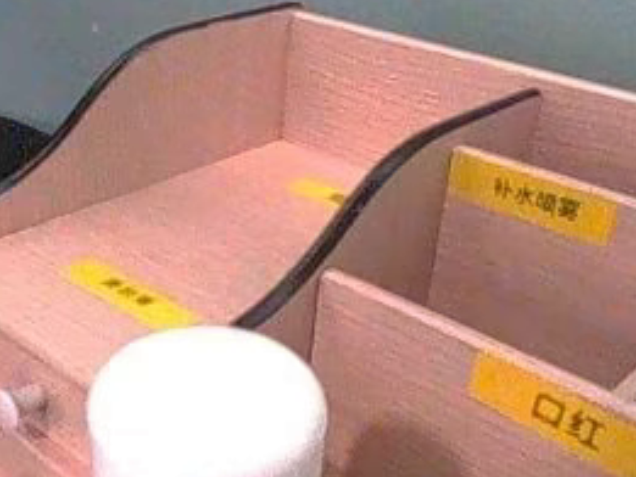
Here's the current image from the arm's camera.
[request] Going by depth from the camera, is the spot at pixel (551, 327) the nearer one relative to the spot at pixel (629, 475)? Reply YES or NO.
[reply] NO.
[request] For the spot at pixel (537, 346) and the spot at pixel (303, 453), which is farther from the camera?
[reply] I think the spot at pixel (537, 346).
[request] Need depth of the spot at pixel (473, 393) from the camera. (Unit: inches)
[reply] 9.4 inches from the camera.
